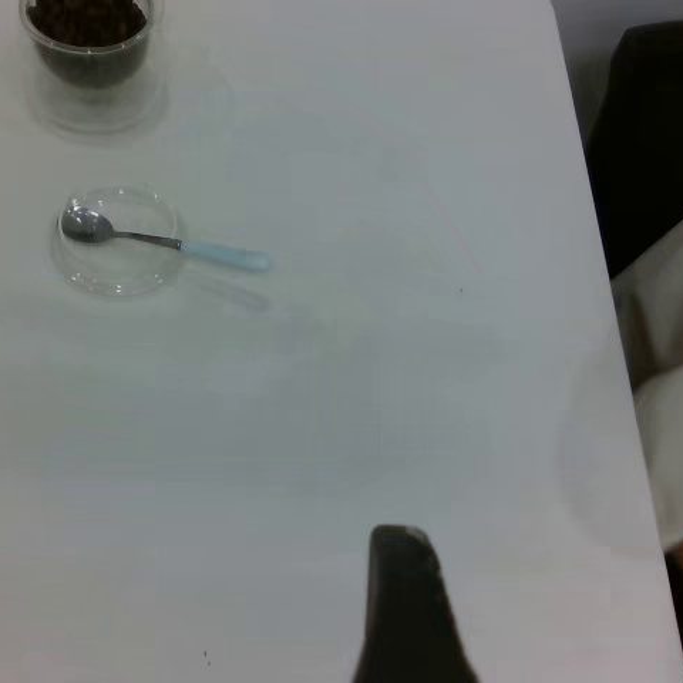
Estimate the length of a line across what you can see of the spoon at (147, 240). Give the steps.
Physical size ~ 13.7 cm
Edge pixels: (60, 218), (265, 271)
Size in pixels = sqrt((265 - 60)**2 + (271 - 218)**2) = 212 px
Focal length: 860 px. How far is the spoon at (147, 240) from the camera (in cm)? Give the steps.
Distance from the camera = focal length * physical size / size in pixels = 860 * 13.7 / 212 = 55.6 cm
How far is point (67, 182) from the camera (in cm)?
58.3
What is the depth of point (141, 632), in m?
0.442
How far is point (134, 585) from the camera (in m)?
0.453
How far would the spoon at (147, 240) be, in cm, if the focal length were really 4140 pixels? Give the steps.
Distance from the camera = focal length * physical size / size in pixels = 4140 * 13.7 / 212 = 267.5 cm
